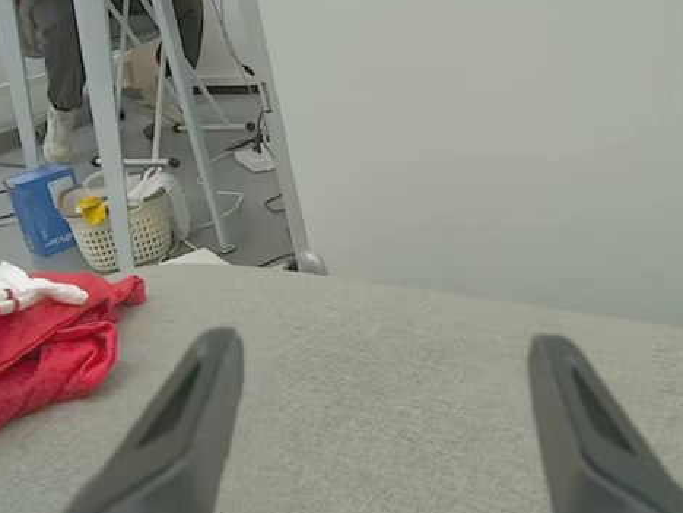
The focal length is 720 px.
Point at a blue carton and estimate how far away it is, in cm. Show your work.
Pixel: (40, 184)
Edge pixels: (36, 169), (63, 250)
Apparent span = sqrt((63 - 36)^2 + (250 - 169)^2) = 85 px
Real span ≈ 19.2 cm
Distance = focal length * real span / apparent span = 720 * 19.2 / 85 = 162.6 cm
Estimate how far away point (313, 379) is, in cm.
38.4
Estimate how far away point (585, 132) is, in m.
0.580
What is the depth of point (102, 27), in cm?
112.5
